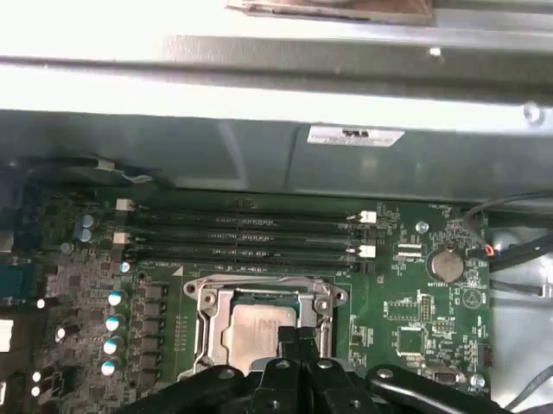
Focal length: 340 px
Point [39, 41] or the cpu located at [260, 328]: which one is nearer the camera? Answer: Point [39, 41].
Under 10 inches from the camera, the coin battery located at [447, 265]? Yes or no? Answer: Yes.
nearer the camera? point [244, 379] or the cover located at [269, 289] Answer: Point [244, 379].
I want to know how far point [513, 180] is from the camera. Answer: 6.5 inches.
